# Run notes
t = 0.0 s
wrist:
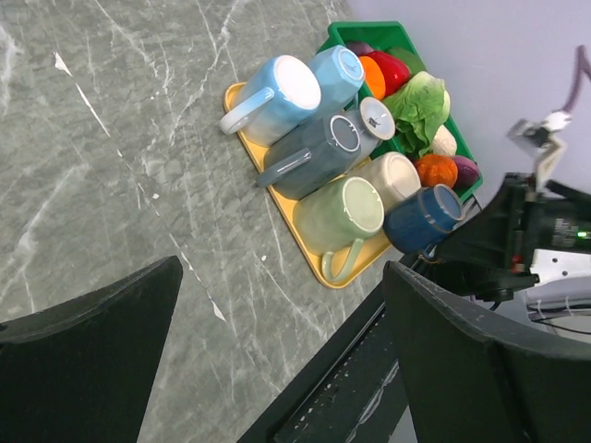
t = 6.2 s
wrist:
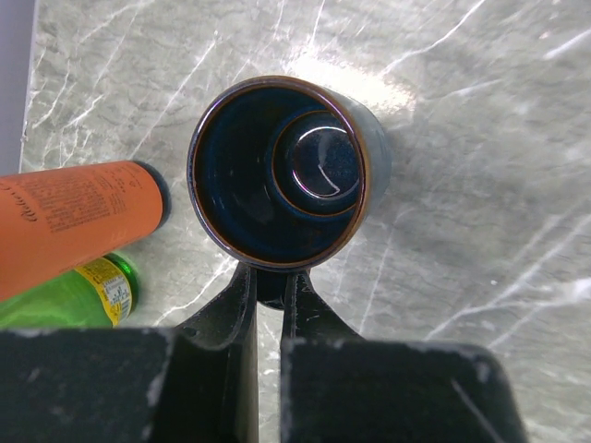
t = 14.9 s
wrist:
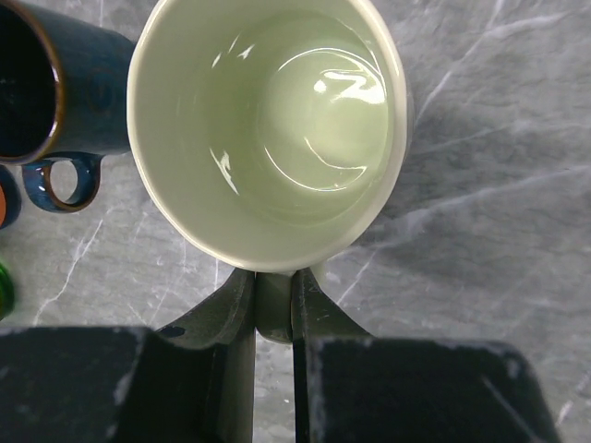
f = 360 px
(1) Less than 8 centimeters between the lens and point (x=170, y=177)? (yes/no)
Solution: no
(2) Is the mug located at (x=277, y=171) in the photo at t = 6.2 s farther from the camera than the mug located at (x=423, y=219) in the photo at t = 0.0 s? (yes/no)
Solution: no
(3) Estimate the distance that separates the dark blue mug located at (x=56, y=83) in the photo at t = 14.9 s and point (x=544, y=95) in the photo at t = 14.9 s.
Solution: approx. 20.4 centimeters
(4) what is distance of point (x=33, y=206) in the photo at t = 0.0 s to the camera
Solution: approx. 31.3 centimeters
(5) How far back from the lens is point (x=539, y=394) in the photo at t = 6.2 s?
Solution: approx. 22.9 centimeters
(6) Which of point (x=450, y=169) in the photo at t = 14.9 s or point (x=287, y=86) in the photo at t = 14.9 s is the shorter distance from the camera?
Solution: point (x=287, y=86) in the photo at t = 14.9 s
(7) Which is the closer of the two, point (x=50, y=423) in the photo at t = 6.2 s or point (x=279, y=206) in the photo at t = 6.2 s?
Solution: point (x=50, y=423) in the photo at t = 6.2 s
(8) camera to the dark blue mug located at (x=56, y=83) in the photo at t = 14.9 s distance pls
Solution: approx. 13.0 centimeters
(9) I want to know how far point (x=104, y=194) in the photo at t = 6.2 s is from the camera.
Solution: approx. 20.1 centimeters
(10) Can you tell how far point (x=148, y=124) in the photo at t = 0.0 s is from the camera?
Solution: approx. 40.1 centimeters
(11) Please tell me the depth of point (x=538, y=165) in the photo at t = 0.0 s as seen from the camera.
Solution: approx. 36.2 centimeters
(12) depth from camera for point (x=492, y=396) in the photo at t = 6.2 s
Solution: approx. 3.2 centimeters
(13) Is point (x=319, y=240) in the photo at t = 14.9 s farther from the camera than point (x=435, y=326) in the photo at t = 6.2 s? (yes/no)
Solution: no
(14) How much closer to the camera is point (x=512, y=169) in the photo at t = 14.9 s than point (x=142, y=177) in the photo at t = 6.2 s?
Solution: 6.3 centimeters
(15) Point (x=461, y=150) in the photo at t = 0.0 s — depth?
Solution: approx. 73.5 centimeters
